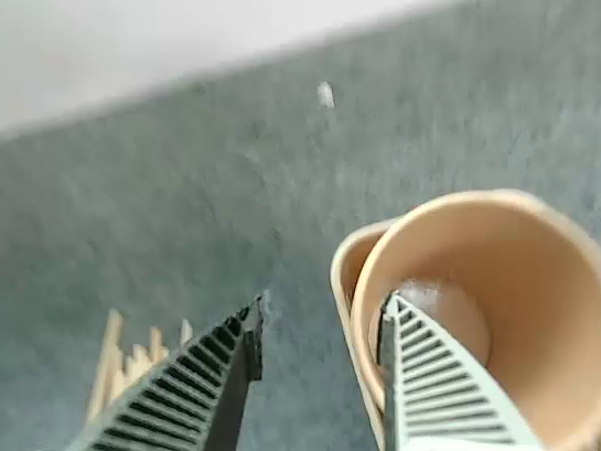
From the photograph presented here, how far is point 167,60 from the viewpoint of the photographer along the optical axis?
366 millimetres

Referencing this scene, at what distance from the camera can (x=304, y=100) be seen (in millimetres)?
373

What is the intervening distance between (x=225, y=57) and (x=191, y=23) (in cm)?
4.3

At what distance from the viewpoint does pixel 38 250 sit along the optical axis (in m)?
0.357

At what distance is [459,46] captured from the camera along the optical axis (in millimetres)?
369

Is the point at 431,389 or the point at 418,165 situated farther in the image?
the point at 418,165

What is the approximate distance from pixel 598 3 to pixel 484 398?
37.6cm

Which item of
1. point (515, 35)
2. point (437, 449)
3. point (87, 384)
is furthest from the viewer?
point (515, 35)

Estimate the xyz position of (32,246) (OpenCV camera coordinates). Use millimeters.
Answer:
(-195, 15, 359)

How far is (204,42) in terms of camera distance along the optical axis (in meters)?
0.359

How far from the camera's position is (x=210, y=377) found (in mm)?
104

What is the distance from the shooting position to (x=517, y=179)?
330 mm

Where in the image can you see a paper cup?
(510,307)

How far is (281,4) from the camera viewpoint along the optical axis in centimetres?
34.5

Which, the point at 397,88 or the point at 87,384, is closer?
the point at 87,384

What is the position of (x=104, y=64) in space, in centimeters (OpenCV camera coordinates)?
(-13.9, -11.4, 35.5)

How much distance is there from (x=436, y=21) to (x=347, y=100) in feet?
0.294

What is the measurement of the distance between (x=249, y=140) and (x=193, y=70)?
2.88 inches
